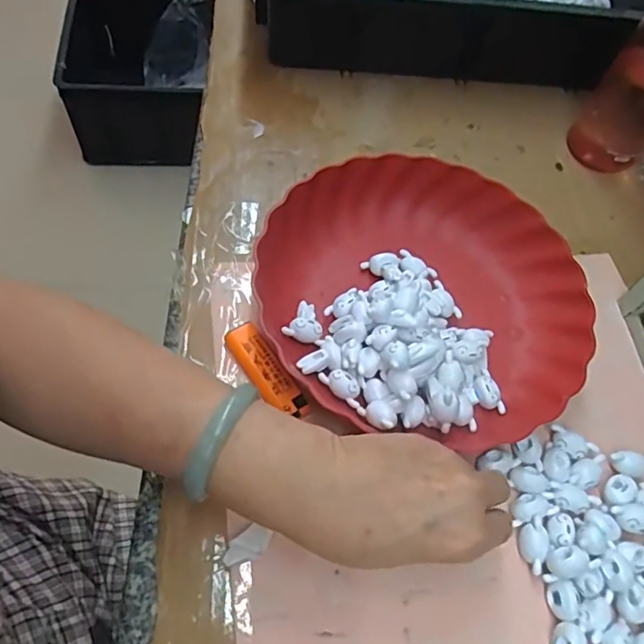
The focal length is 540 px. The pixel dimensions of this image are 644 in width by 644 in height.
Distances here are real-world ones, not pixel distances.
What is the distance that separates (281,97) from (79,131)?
1.07m

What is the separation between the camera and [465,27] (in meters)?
0.53

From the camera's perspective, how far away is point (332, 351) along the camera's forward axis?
1.270 feet

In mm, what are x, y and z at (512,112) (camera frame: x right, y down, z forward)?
(209, -228, 593)

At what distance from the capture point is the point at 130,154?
1483mm

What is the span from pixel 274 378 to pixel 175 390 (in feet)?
0.34

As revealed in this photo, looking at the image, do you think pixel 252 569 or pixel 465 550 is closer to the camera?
pixel 465 550

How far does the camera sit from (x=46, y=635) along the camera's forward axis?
31.9cm

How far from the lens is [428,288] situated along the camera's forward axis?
1.387 feet

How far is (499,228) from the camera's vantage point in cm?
45.8

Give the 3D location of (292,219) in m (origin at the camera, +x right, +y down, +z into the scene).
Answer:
(-0.023, -0.080, 0.423)

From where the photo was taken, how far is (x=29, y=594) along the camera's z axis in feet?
1.08

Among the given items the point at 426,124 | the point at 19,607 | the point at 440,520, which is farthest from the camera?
the point at 426,124

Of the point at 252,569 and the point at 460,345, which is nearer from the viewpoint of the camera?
the point at 252,569

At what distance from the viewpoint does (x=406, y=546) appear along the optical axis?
26.7 cm

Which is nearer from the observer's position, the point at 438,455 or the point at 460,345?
the point at 438,455

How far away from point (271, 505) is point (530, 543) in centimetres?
18.2

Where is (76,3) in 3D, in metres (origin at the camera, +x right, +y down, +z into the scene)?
(-0.690, -0.895, 1.525)

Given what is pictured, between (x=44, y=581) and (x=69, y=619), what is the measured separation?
0.094 ft

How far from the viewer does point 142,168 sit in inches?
60.48

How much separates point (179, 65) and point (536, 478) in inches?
64.81

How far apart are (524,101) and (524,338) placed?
1.059ft

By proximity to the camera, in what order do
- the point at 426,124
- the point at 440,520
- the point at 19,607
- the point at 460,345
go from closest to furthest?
the point at 440,520 < the point at 19,607 < the point at 460,345 < the point at 426,124
